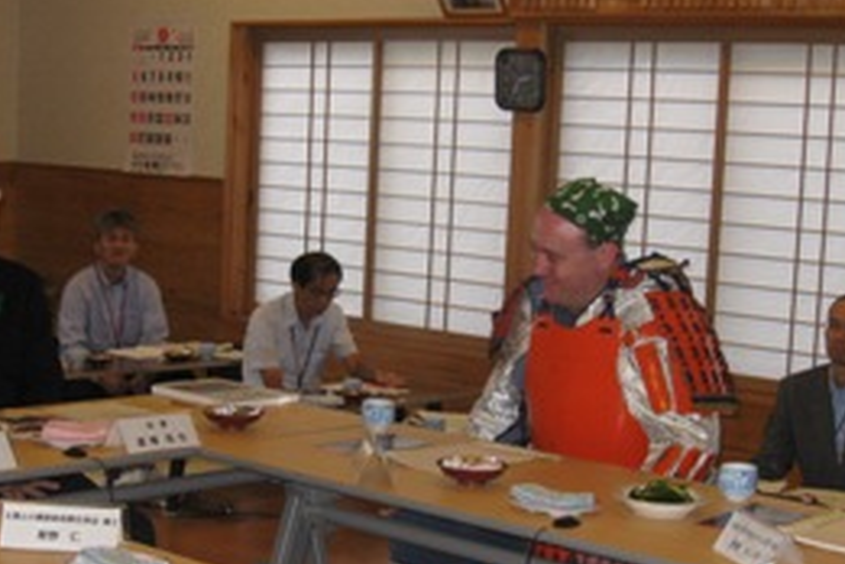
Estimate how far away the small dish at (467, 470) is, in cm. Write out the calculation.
Endpoints: (437, 465), (506, 468)
Physical size ≈ 14.2 cm
Size in pixels = √((506 − 437)² + (468 − 465)²) = 69 px
Focal length ≈ 1780 px
Distance = focal length × physical size ÷ size in pixels = 1780 × 14.2 ÷ 69 = 366.3 cm
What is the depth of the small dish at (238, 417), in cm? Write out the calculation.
Endpoints: (204, 414), (265, 412)
Physical size ≈ 14.5 cm
Size in pixels = √((265 − 204)² + (414 − 412)²) = 61 px
Distance = focal length × physical size ÷ size in pixels = 1780 × 14.5 ÷ 61 = 423.1 cm
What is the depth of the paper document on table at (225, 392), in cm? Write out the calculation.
Endpoints: (152, 394), (296, 394)
Physical size ≈ 37.8 cm
Size in pixels = 296 − 152 = 144 px
Distance = focal length × physical size ÷ size in pixels = 1780 × 37.8 ÷ 144 = 467.2 cm
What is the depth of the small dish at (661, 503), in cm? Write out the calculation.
Endpoints: (622, 498), (700, 498)
Physical size ≈ 15.0 cm
Size in pixels = 700 − 622 = 78 px
Distance = focal length × physical size ÷ size in pixels = 1780 × 15.0 ÷ 78 = 342.3 cm
